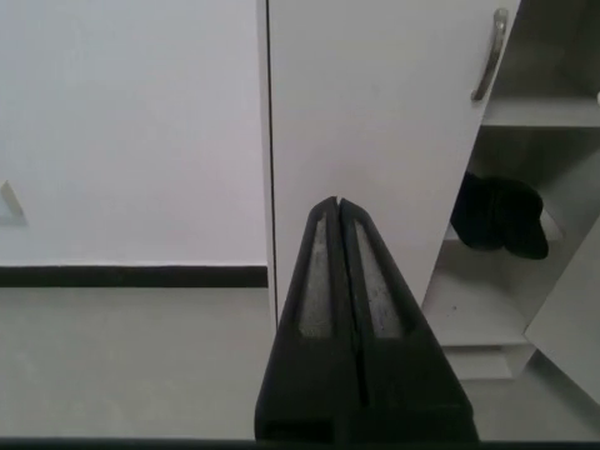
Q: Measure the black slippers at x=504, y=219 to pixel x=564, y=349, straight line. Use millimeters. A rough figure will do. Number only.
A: 246
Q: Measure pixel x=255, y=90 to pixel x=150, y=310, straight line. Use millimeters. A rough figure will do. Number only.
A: 557
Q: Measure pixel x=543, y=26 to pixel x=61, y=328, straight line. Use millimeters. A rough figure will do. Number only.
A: 1091
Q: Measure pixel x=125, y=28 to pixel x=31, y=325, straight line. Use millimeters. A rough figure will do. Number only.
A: 678
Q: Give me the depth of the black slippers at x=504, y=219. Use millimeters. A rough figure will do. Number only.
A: 663
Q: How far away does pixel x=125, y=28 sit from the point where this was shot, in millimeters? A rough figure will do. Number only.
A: 629
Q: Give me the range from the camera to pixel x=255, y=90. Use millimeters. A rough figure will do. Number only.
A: 684
